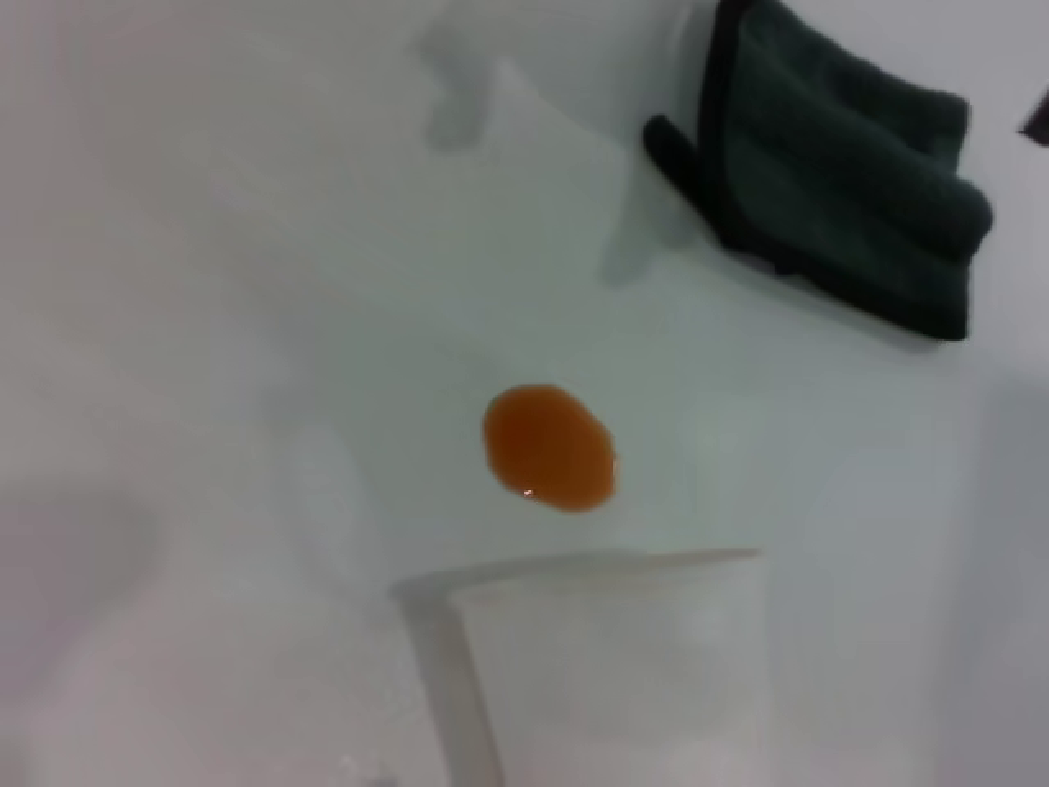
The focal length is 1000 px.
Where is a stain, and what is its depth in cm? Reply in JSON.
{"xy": [548, 448], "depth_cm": 28.1}
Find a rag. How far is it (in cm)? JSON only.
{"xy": [836, 163], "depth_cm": 32.6}
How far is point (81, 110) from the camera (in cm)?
26.3
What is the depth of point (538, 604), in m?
0.266
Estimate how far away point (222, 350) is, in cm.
25.8
